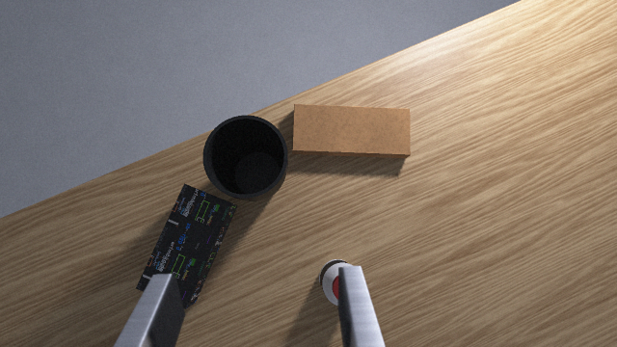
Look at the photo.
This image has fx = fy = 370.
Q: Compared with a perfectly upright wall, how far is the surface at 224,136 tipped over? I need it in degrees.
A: 2
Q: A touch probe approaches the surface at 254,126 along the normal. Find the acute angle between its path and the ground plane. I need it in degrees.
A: 2
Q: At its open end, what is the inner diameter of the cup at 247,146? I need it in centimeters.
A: 7.9
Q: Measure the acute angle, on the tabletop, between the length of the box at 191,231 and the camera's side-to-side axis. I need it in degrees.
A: 68
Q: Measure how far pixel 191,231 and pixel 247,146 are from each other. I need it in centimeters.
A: 12.5
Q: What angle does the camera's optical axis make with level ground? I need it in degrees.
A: 81
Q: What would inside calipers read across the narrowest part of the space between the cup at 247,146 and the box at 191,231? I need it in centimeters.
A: 1.0
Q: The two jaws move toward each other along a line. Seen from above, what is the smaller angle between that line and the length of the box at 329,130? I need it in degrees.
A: 4
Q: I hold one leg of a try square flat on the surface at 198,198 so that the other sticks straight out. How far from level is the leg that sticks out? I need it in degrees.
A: 90
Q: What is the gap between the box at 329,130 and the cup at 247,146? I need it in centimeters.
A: 1.8
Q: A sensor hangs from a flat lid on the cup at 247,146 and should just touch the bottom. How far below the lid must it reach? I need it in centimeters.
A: 12.1
